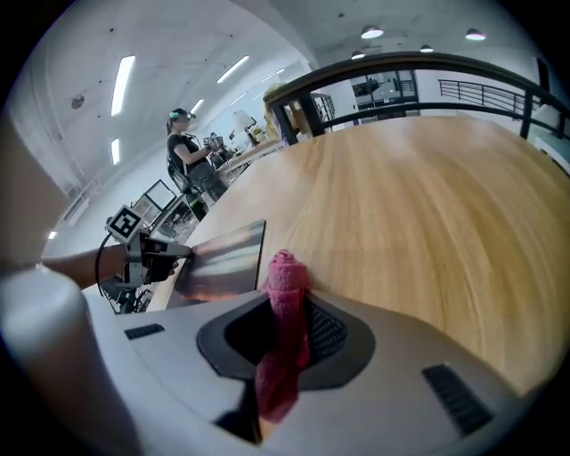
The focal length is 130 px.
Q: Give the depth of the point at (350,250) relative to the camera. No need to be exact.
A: 136 mm
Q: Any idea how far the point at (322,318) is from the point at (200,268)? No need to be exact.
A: 260 mm
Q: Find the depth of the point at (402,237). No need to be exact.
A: 116 mm
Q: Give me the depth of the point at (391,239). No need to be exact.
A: 121 mm
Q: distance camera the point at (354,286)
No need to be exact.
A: 110 mm
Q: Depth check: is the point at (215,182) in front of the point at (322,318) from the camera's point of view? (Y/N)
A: N
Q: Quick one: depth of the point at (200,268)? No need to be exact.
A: 235 mm
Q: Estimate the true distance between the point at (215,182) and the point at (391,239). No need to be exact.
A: 1534 mm
